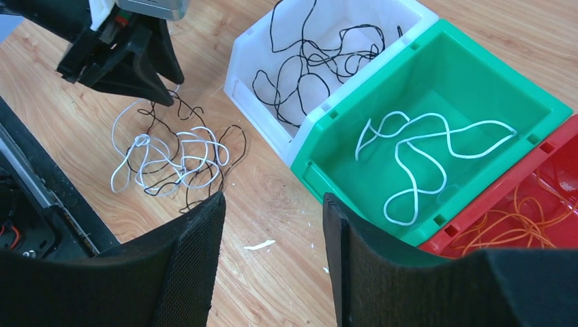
which object is farther from the fingertips, the small white scrap at 268,242 or the white bin at 338,13? just the name please. -> the white bin
To end up at the small white scrap at 268,242, should the small knot at 143,139 be nudged left or right? -> right
In the frame, which way do you look from the small white scrap at 268,242 to find the small knot at 143,139: down or up? -> up
